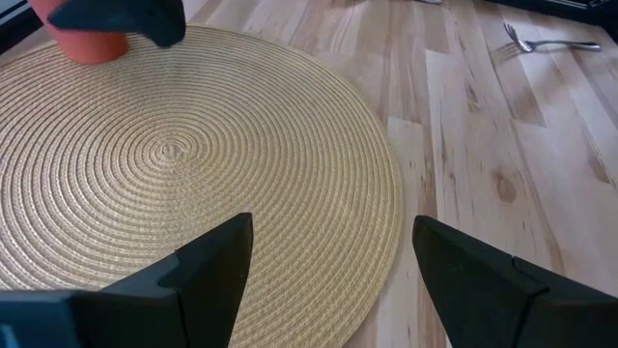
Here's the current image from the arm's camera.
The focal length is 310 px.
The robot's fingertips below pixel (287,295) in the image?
no
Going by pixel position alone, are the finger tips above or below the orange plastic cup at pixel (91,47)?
below
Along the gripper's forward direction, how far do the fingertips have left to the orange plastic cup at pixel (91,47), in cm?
~21.3 cm
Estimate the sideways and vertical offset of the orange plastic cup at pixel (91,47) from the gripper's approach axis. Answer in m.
0.215 m to the left and 0.070 m up
